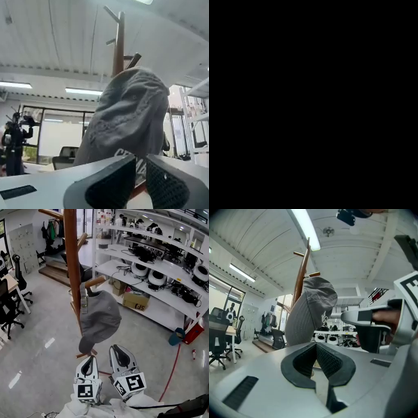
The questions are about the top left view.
Q: Camera distance of the cap at column 127, row 110 in centimetres? Format: JSON
A: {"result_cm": 15.2}
Q: Camera distance of the spot at column 178, row 14 in centimetres? Format: JSON
A: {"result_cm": 112.1}
Q: Camera distance of the spot at column 152, row 5 in centimetres? Format: JSON
A: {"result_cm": 113.4}
Q: Camera distance of the spot at column 204, row 25 in centimetres? Format: JSON
A: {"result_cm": 112.5}
Q: Camera distance of the spot at column 202, row 34 in centimetres? Format: JSON
A: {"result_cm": 122.7}
Q: Camera distance of the spot at column 105, row 76 in centimetres? Format: JSON
A: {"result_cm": 289.2}
Q: Quick one: the spot at column 87, row 22 or the spot at column 69, row 84, which is farther out from the camera? Format: JSON
A: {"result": "spot at column 69, row 84"}
